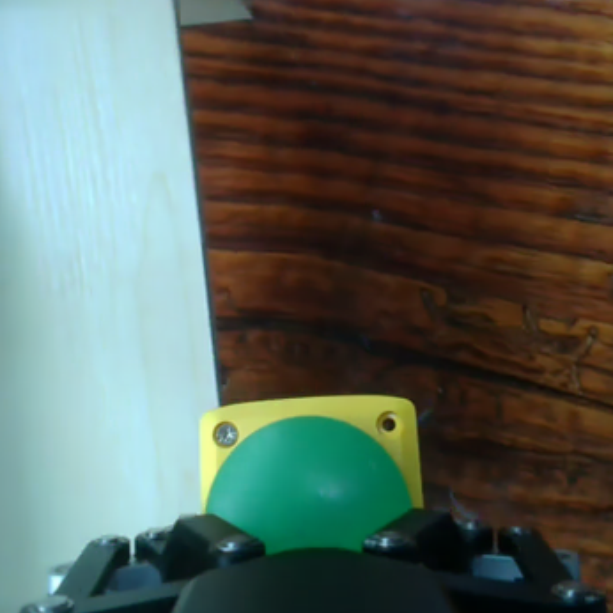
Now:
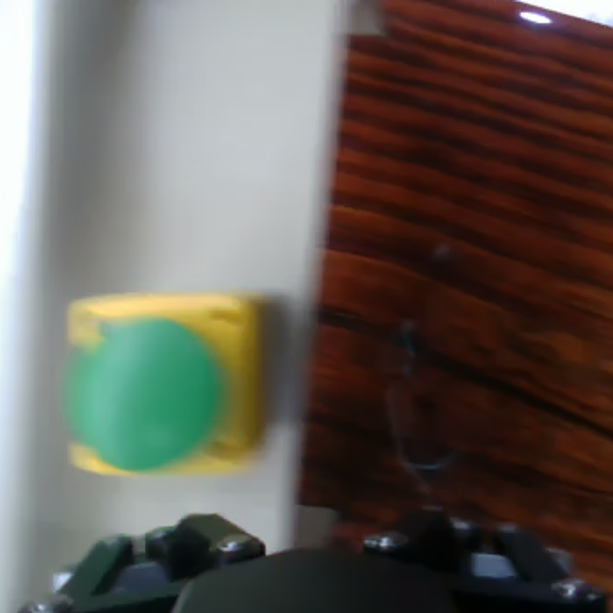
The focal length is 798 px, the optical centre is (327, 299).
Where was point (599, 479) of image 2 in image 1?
[555, 441]
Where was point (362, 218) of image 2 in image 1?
[269, 214]
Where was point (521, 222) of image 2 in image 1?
[432, 194]
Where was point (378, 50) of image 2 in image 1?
[249, 35]
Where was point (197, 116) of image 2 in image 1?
[46, 136]
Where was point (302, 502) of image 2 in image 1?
hidden
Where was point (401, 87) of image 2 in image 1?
[286, 75]
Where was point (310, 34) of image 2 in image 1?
[154, 29]
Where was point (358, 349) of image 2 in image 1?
[290, 353]
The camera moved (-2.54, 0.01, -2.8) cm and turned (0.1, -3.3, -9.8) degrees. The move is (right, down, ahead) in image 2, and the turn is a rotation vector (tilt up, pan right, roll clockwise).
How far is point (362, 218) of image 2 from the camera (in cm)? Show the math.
Same point in image 1: (269, 214)
Lens distortion: small
With the camera's turn undone = (269, 214) rotated by (-0.1, 3.3, 9.8) degrees = (330, 211)
Disparity in x = 330 - 362 = -32 px
Pixels from centre = 330 - 327 = 3 px
Depth = (focal length * move right - pixels from centre * move ahead) / disparity = (798 * (-2.54) - 3 * (-2.8)) / (-32) = (-2026.92 - (-8.4)) / (-32) = -2018.52 / (-32) = 63.1 cm
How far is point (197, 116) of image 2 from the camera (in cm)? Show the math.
Same point in image 1: (46, 136)
Lens distortion: small
With the camera's turn undone = (46, 136) rotated by (-0.1, 3.3, 9.8) degrees = (127, 99)
Disparity in x = 127 - 197 = -70 px
Pixels from centre = 127 - 327 = -200 px
Depth = (focal length * move right - pixels from centre * move ahead) / disparity = (798 * (-2.54) - (-200) * (-2.8)) / (-70) = (-2026.92 - 560) / (-70) = -2586.92 / (-70) = 37.0 cm
